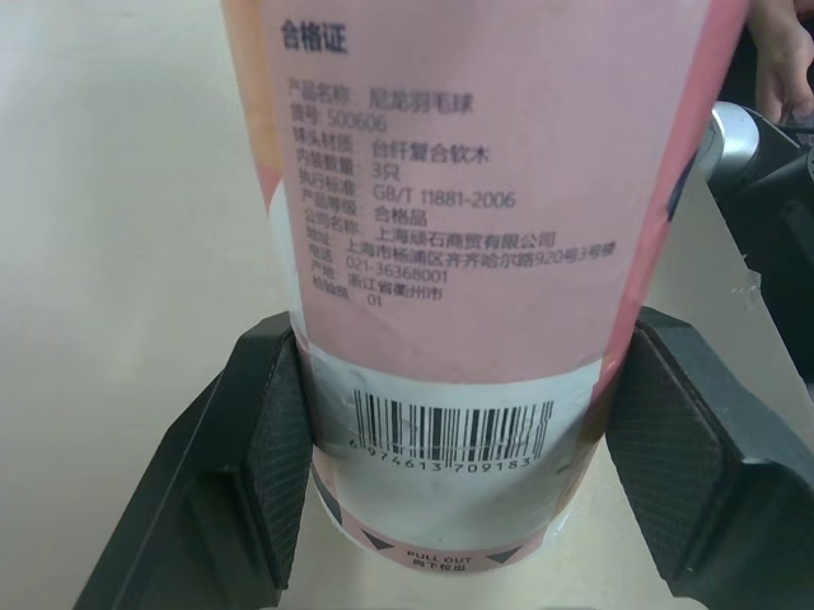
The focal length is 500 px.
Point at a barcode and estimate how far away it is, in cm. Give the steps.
Position in the image: (402, 428)
Edges: (357, 425), (545, 435)
Span in the image = sqrt((545 - 357)^2 + (435 - 425)^2) = 188 px
Physical span ≈ 2.5 cm
Depth = focal length * physical span / span in the image = 500 * 2.5 / 188 = 6.6 cm
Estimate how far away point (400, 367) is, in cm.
6.1
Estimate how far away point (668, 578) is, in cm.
6.7
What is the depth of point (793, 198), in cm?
28.2
